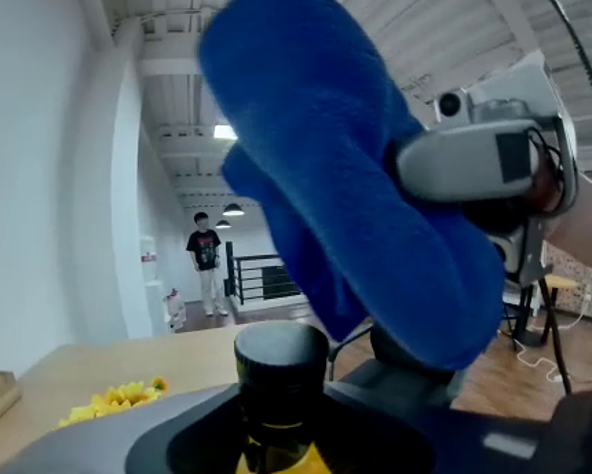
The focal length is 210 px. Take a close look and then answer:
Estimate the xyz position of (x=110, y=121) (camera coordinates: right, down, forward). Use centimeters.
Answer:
(-103.7, -73.3, 89.6)

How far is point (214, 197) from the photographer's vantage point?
4.700 m

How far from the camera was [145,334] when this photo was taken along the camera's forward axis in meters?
1.111

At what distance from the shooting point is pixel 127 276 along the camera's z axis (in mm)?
1008

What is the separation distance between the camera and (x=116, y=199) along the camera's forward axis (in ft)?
3.156

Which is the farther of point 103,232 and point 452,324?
point 103,232

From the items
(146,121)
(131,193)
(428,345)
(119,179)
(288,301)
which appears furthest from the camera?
(288,301)

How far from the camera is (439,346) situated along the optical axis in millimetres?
83

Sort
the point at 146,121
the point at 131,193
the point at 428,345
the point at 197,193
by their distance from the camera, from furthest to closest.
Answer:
1. the point at 197,193
2. the point at 146,121
3. the point at 131,193
4. the point at 428,345

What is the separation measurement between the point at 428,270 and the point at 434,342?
35 mm

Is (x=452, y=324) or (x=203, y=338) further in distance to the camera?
(x=203, y=338)

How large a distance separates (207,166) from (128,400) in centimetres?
456.5

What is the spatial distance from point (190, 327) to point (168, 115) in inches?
118.08

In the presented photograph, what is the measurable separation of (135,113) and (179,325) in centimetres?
259.1

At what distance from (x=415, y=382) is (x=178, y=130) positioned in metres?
3.770

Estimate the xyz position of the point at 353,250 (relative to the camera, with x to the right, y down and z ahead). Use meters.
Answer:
(0.024, 0.005, 0.087)

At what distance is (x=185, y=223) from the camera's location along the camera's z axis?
14.918 feet

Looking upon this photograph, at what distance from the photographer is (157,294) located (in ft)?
5.141

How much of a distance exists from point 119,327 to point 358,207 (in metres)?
1.336

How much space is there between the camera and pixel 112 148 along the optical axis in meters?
0.902

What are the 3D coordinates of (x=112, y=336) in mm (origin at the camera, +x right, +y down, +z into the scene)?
(-1019, 520, 800)

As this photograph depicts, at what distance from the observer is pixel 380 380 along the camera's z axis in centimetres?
83.4

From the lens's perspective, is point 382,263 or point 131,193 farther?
point 131,193
